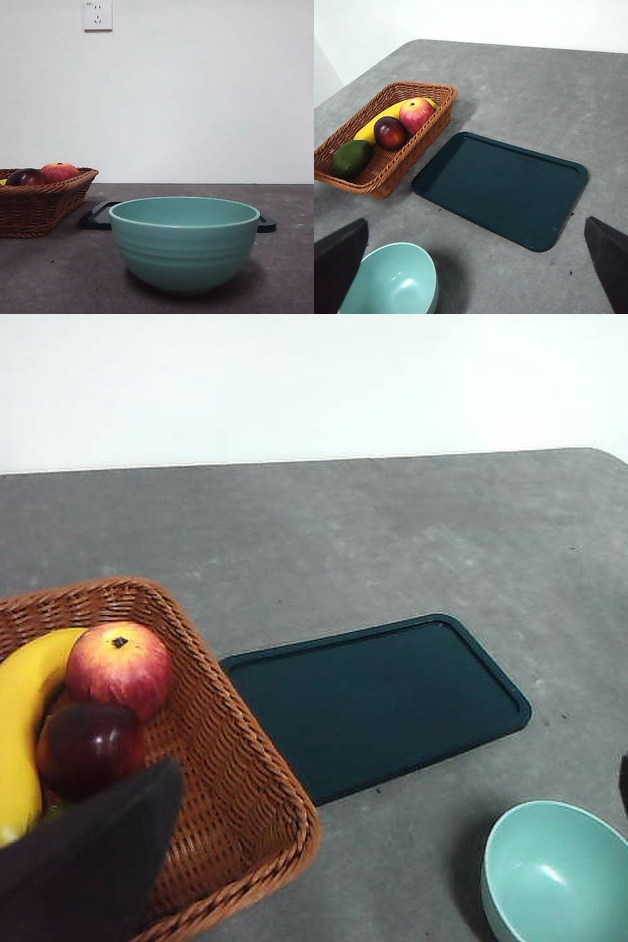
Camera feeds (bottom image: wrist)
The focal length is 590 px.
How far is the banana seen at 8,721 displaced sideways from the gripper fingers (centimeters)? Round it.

From here, 25 centimeters to the left.

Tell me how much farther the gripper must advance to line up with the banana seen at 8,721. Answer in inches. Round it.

About 9 inches.

